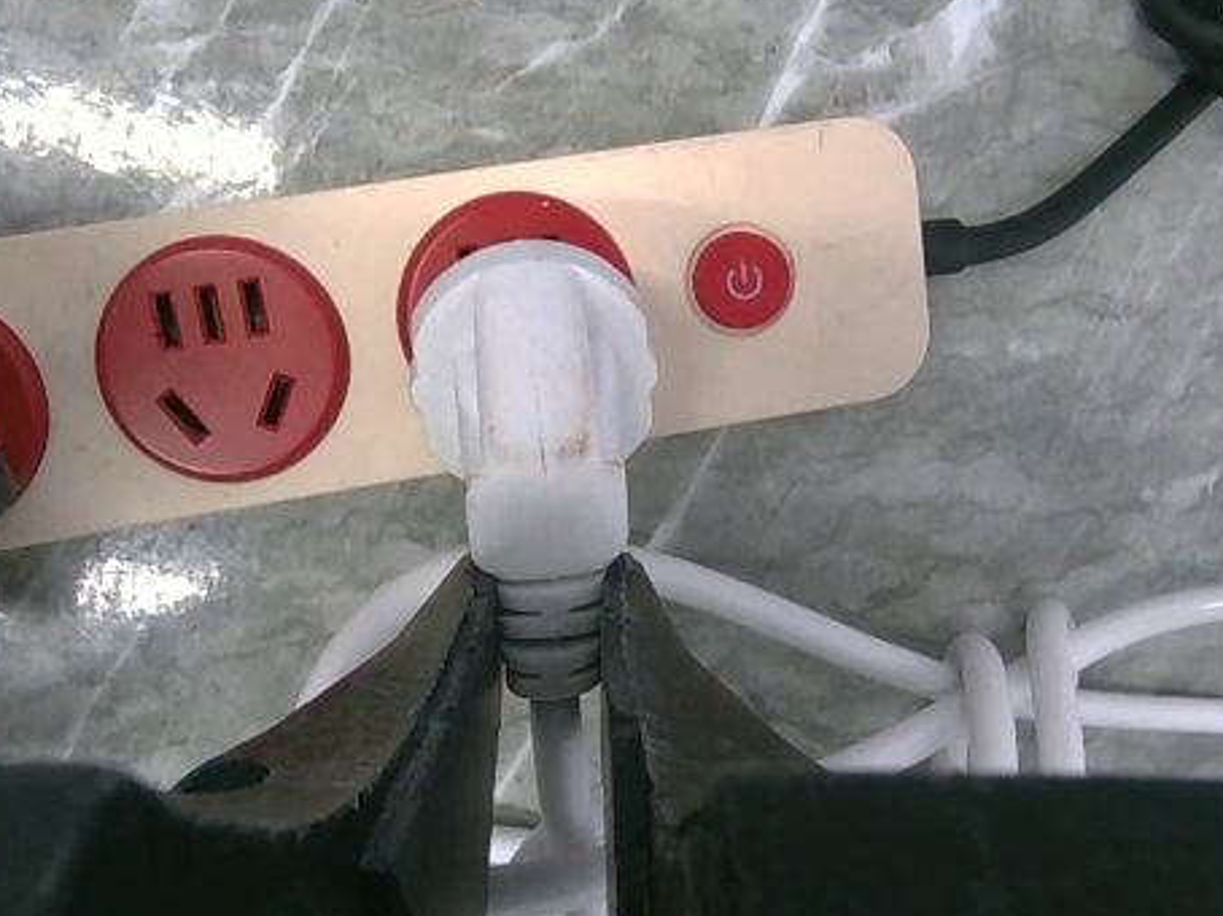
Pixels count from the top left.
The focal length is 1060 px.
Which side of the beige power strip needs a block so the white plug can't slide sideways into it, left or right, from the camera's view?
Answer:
left
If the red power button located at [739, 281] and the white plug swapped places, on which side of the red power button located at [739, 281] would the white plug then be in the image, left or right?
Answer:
right
